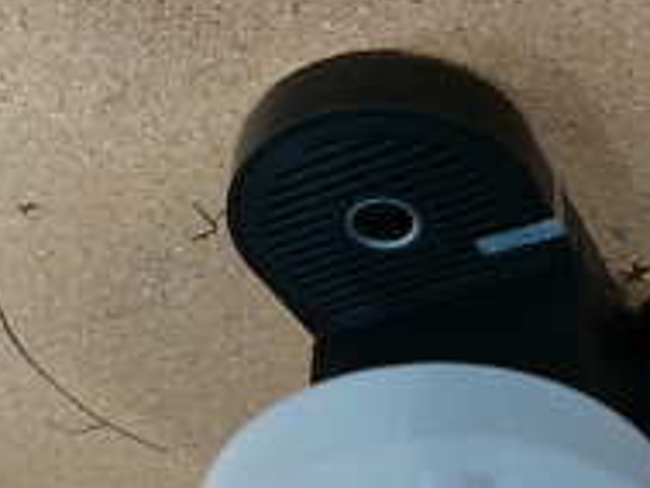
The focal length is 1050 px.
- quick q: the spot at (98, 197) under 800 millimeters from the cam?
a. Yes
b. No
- a
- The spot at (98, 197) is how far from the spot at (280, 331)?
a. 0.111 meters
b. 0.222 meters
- a
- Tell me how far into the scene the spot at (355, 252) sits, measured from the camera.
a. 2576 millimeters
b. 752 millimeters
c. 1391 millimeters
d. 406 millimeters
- d
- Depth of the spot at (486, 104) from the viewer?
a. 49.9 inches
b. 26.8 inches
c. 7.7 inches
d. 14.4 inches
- d
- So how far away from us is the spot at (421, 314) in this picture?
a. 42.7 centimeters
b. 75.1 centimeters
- a
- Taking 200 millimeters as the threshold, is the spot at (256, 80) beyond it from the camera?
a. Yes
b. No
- a
